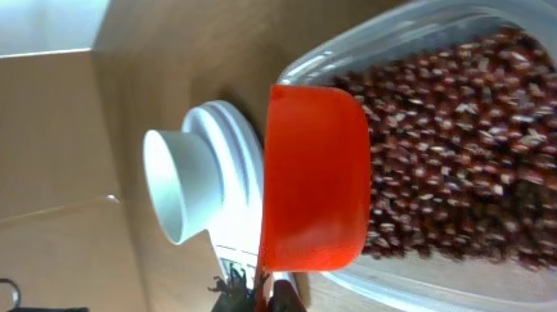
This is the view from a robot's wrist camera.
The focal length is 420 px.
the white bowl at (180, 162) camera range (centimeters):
38.4
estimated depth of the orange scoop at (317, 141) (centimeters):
12.1
